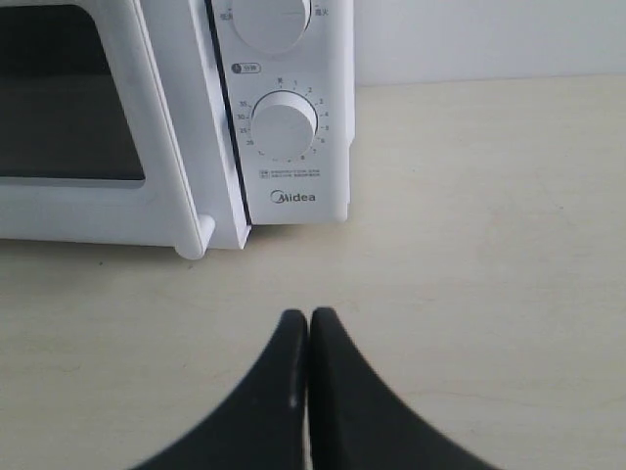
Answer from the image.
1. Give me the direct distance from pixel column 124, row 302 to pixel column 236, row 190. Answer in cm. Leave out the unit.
12
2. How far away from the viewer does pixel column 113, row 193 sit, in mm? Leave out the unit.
359
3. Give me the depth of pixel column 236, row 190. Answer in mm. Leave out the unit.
370
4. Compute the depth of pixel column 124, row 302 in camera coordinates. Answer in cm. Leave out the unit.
37
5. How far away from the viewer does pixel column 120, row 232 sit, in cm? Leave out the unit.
38
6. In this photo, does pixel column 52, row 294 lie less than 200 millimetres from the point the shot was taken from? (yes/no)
No.
